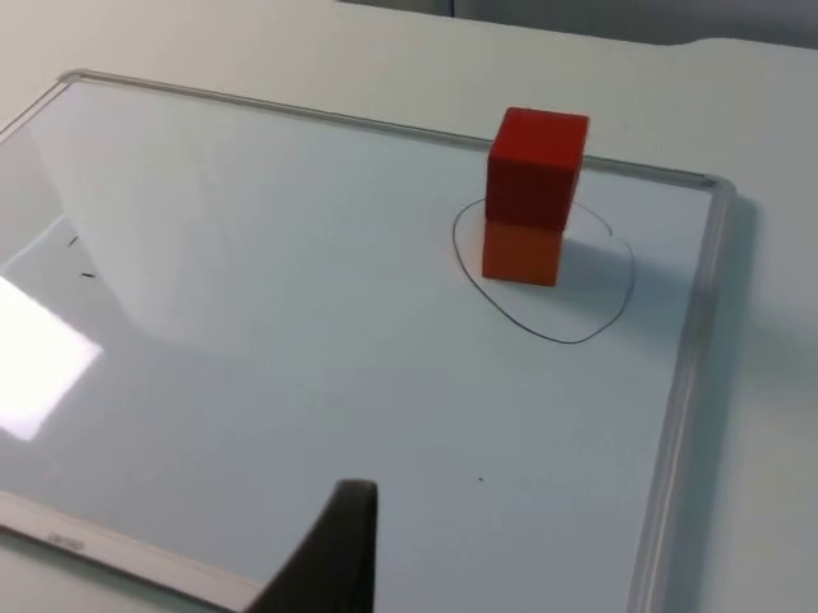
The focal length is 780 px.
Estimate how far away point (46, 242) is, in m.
0.57
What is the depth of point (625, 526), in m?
0.40
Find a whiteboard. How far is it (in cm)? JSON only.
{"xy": [246, 322], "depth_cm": 50.5}
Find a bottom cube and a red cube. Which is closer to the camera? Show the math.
Bottom cube: at (520, 254), depth ~ 49.3 cm
Red cube: at (534, 156), depth ~ 44.0 cm
Compare the depths: 44.0 < 49.3
Closer to the camera: red cube
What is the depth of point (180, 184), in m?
0.61
